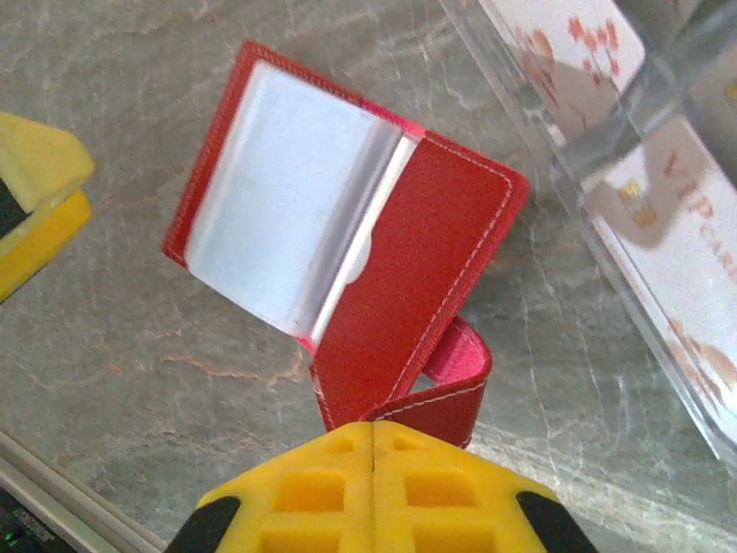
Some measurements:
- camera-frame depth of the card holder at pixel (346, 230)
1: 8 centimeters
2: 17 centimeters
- 2
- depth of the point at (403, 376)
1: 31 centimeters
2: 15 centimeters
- 2
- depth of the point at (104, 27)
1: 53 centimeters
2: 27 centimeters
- 2
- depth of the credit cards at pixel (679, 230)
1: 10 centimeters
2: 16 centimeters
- 1
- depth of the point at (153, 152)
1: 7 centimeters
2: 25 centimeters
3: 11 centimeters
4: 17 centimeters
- 2
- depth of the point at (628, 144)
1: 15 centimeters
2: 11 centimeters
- 2
